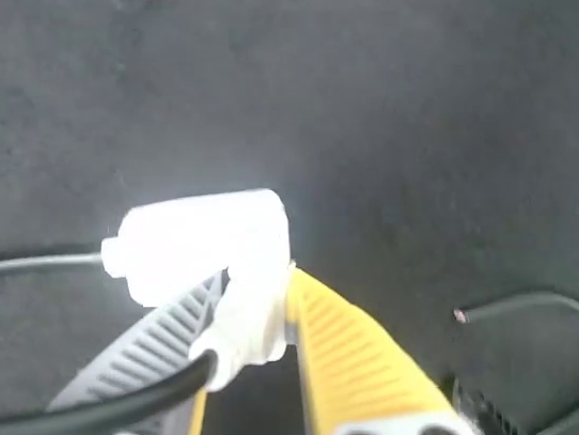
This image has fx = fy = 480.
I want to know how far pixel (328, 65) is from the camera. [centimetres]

15.1

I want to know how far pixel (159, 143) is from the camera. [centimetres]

14.9

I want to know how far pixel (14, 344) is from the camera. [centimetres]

16.4

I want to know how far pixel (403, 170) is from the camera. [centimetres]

16.8

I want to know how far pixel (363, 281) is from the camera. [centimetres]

18.2

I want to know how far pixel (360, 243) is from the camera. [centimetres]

17.6

